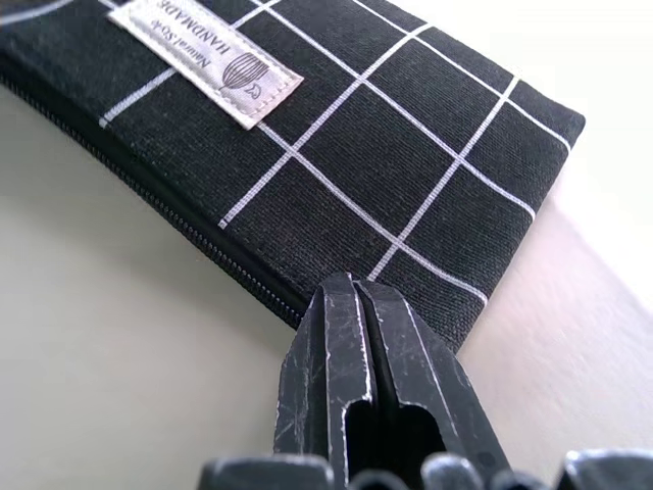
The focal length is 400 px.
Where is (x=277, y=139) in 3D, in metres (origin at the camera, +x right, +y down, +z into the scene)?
(-0.013, -0.030, 0.115)

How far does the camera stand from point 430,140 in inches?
5.03

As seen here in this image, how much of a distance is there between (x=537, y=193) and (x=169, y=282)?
0.391 ft

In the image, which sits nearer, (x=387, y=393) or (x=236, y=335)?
(x=387, y=393)

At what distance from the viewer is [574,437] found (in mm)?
116

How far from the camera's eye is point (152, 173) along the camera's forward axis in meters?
0.104

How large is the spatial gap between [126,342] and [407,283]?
76mm

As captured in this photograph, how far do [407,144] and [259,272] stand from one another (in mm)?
62

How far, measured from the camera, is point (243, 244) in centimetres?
10.1

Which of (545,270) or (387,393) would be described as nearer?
(387,393)

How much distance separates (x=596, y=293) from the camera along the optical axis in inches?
5.48

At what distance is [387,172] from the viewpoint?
120 mm

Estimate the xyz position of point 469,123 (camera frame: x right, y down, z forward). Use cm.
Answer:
(5.0, -4.1, 13.4)

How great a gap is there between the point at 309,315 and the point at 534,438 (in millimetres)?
85

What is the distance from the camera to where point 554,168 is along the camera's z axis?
0.138 metres

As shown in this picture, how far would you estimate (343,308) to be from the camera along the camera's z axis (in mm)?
73

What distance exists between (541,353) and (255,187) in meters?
0.102

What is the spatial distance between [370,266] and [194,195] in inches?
1.95

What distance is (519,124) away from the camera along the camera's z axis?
0.140 meters

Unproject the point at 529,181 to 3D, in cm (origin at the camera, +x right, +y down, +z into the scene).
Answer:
(6.9, -2.1, 13.3)

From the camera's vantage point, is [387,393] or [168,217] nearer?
[387,393]
